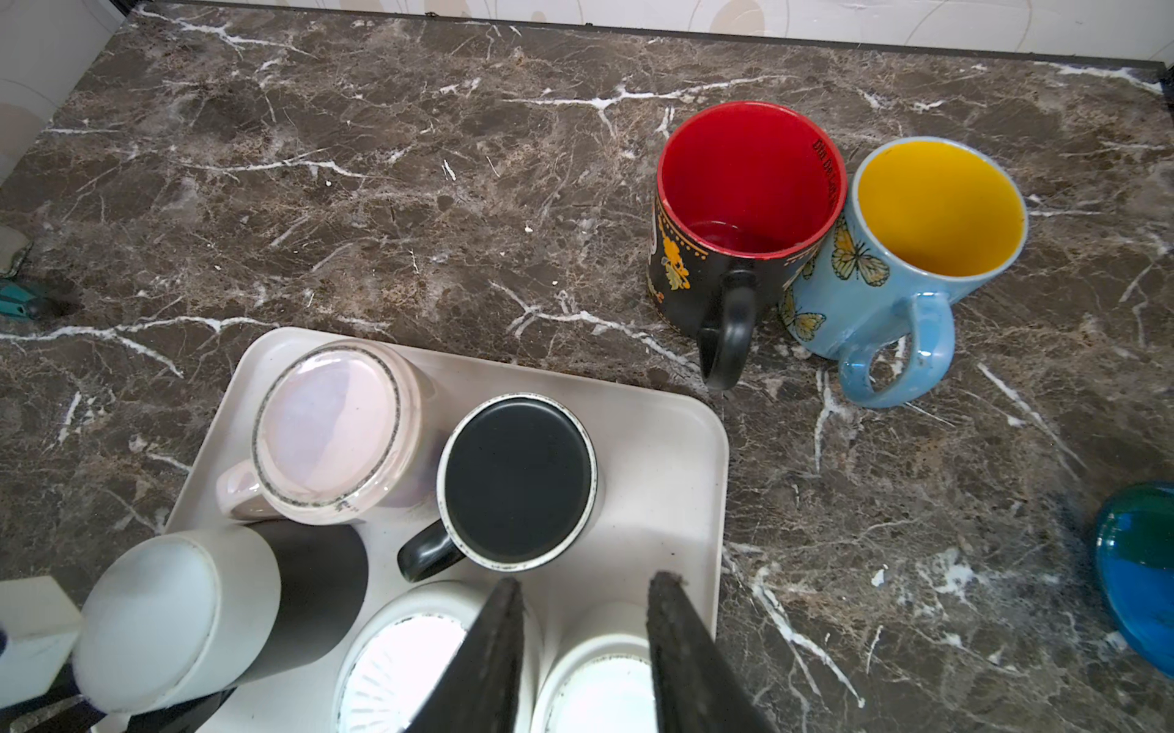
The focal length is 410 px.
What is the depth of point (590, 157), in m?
0.38
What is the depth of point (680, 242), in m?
0.23
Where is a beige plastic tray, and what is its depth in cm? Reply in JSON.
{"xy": [664, 457], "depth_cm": 28.9}
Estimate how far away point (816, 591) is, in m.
0.26
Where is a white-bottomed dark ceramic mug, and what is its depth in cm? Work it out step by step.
Location: (172, 609)
Edge pixels: (197, 530), (239, 685)
Size in the image = sqrt((239 - 197)^2 + (685 - 530)^2) = 161 px
Real size: about 7.6 cm
Depth = focal length * real size / size in the image = 410 * 7.6 / 161 = 19.4 cm
